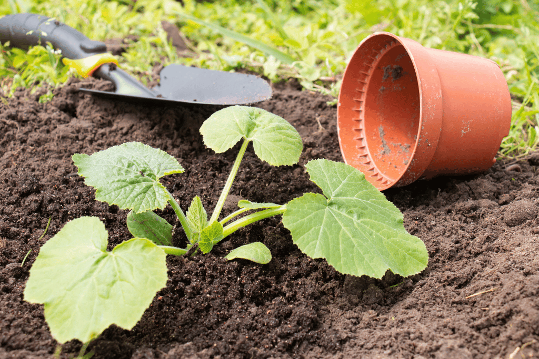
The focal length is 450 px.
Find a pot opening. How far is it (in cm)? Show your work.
Position in the image: (389, 109)
Edges: (388, 37), (390, 181)
Size in the image = sqrt((390 - 388)^2 + (181 - 37)^2) = 144 px
Actual size: about 12.0 cm
Distance = focal length * actual size / size in the image = 450 * 12.0 / 144 = 37.5 cm
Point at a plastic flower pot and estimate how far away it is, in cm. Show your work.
Position in the image: (419, 111)
Edges: (338, 106), (510, 116)
Size in the image = sqrt((510 - 338)^2 + (116 - 106)^2) = 172 px
Actual size: about 12.3 cm
Distance = focal length * actual size / size in the image = 450 * 12.3 / 172 = 32.2 cm
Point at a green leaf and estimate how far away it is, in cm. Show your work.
Position in the image: (352, 225)
Edges: (306, 194), (420, 270)
Size in the image = sqrt((420 - 306)^2 + (270 - 194)^2) = 137 px
Actual size: about 7.8 cm
Distance = focal length * actual size / size in the image = 450 * 7.8 / 137 = 25.6 cm
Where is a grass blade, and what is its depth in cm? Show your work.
Position in the image: (243, 39)
Edges: (178, 12), (293, 61)
Size in the image = sqrt((293 - 178)^2 + (61 - 12)^2) = 125 px
Actual size: about 12.4 cm
Distance = focal length * actual size / size in the image = 450 * 12.4 / 125 = 44.6 cm
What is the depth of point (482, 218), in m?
0.300
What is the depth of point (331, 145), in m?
0.372
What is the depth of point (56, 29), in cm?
40.1
